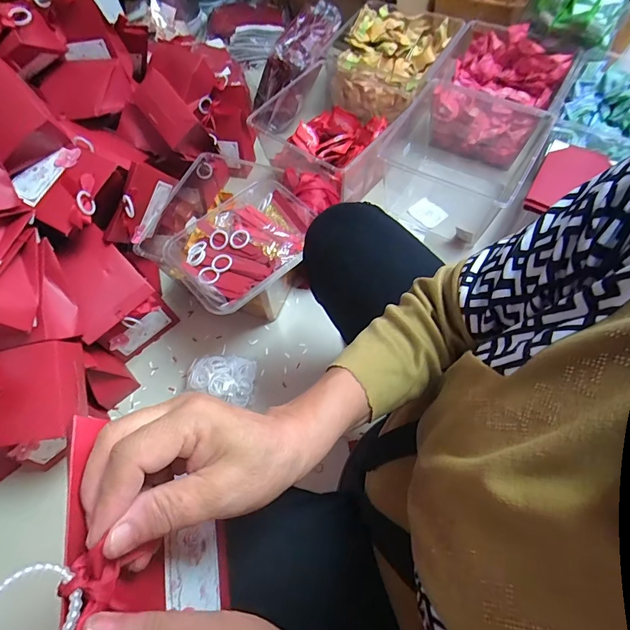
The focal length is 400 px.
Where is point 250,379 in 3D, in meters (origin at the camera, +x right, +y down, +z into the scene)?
(-0.132, 0.132, 0.812)

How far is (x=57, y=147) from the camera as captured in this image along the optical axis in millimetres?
707

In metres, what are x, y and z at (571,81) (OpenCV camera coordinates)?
(0.631, -0.575, 0.977)

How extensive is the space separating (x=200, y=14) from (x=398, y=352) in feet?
5.574

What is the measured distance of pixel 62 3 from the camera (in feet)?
2.578

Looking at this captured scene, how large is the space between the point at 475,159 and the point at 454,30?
1.175 ft

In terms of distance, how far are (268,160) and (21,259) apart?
642 mm

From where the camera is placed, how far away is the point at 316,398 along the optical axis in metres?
0.278

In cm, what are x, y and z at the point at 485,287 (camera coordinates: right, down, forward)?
(12.7, -2.0, 29.6)

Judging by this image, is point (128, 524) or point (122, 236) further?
point (122, 236)

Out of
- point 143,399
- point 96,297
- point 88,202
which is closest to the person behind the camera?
point 88,202

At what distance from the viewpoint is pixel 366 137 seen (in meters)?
1.036

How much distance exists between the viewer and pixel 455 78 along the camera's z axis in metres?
1.117

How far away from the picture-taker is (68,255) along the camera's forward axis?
0.699 m

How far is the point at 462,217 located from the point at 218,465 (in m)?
0.982

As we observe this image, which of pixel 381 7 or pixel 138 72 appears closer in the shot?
pixel 138 72

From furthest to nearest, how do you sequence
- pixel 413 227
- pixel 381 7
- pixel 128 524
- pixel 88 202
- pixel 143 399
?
pixel 381 7
pixel 413 227
pixel 143 399
pixel 88 202
pixel 128 524

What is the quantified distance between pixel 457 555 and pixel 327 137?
1070 mm

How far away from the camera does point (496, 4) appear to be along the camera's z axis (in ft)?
3.868

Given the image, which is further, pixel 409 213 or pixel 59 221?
pixel 409 213

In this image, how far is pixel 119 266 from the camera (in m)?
0.738

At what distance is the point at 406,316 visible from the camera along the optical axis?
0.337 m

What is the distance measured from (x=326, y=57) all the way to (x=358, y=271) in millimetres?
797
